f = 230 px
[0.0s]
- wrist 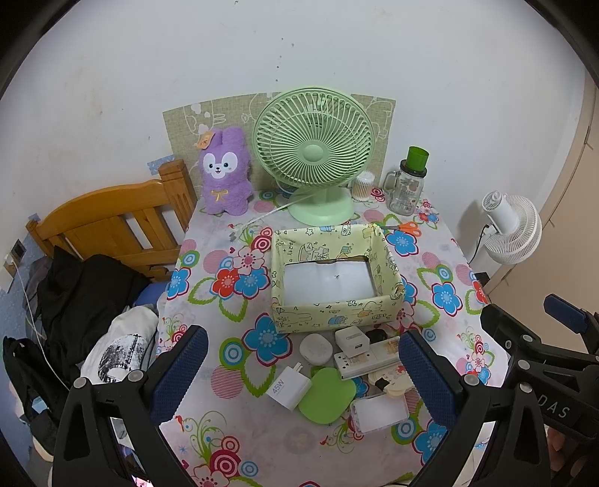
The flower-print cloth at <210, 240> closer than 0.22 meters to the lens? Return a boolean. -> False
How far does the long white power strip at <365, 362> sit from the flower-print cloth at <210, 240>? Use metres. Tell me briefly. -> Looks like 0.428 meters.
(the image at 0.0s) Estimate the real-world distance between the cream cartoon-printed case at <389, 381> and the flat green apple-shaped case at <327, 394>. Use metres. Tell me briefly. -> Looks like 0.097 meters.
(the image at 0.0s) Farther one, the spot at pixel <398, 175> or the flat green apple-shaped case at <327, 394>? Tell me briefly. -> Probably the spot at pixel <398, 175>.
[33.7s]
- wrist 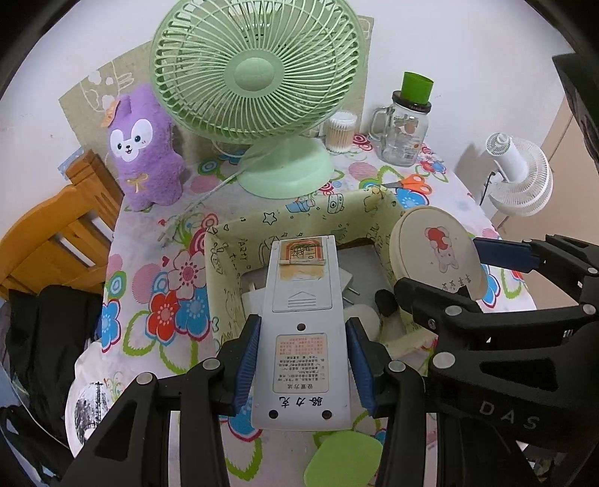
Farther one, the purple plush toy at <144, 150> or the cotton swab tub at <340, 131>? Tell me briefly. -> The farther one is the cotton swab tub.
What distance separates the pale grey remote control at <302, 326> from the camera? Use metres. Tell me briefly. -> Close to 0.112 meters.
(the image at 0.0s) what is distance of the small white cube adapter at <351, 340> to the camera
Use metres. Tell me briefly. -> It's 0.334 meters away.
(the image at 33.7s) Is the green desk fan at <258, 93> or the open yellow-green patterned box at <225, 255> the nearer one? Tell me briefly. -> The green desk fan.
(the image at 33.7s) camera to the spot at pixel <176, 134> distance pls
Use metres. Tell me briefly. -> Approximately 0.343 meters.
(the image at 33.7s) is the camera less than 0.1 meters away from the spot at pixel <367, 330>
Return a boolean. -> False
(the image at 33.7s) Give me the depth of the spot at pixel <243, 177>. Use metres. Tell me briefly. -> Approximately 0.365 meters.
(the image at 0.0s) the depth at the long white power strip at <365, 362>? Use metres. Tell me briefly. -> The long white power strip at <365, 362> sits about 0.320 meters away.
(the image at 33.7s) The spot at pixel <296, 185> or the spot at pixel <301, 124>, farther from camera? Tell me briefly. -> The spot at pixel <296, 185> is more distant.
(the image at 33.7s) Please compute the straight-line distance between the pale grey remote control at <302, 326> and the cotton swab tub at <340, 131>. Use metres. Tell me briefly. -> ~0.381 meters
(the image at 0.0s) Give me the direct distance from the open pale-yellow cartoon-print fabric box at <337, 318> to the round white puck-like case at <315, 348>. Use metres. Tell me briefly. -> Best guess: 0.060 meters.
